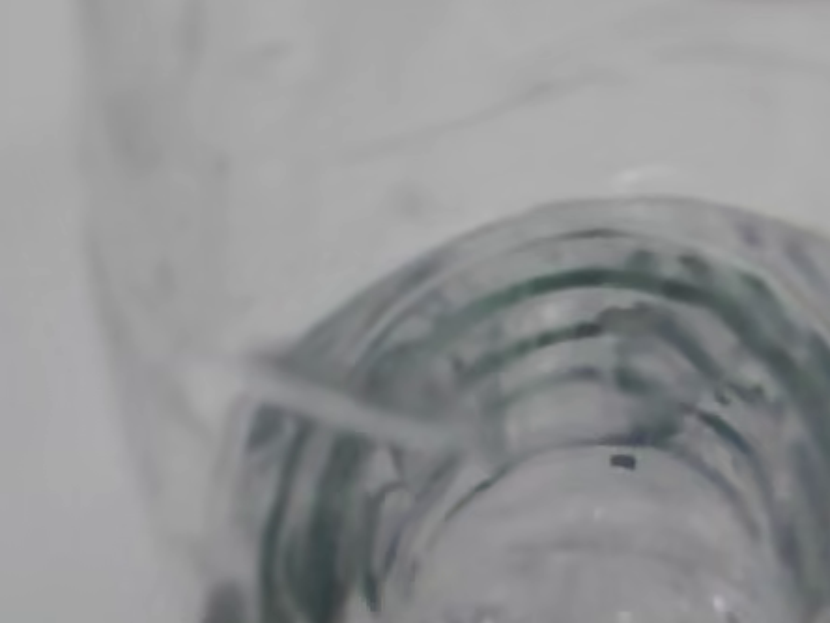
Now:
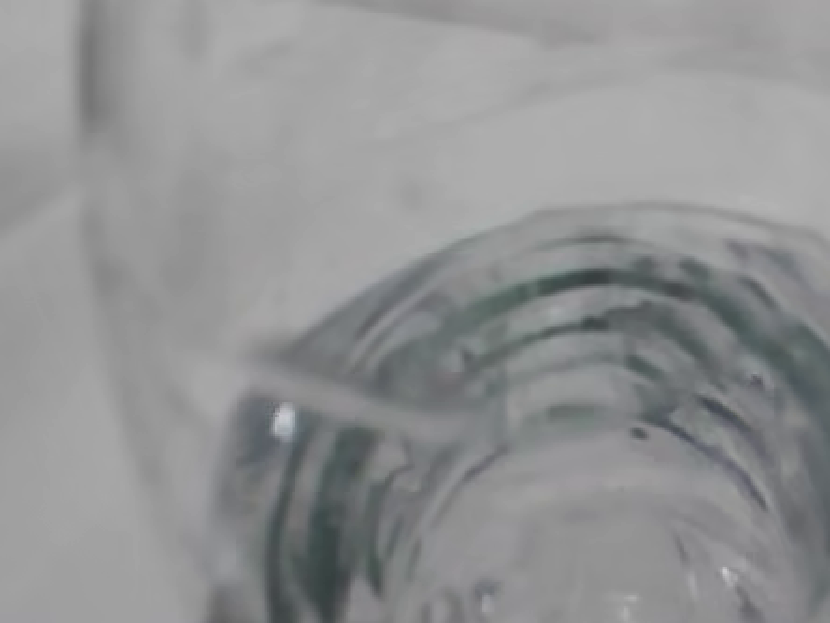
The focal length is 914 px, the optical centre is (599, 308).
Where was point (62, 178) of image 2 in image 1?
out of view
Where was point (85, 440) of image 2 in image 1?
out of view
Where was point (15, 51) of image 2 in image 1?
out of view
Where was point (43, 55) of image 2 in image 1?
out of view
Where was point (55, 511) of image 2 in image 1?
out of view
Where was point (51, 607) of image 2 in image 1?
out of view
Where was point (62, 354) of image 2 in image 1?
out of view
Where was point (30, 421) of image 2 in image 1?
out of view
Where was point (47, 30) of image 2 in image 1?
out of view
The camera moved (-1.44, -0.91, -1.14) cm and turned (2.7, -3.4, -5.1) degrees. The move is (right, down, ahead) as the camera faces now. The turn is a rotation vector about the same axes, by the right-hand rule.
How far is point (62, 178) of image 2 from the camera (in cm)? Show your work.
Match in image 1: out of view, so can't triangulate
Depth by eye ≈ 39.7 cm
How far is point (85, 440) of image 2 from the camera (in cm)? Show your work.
Match in image 1: out of view, so can't triangulate
Depth by eye ≈ 27.9 cm
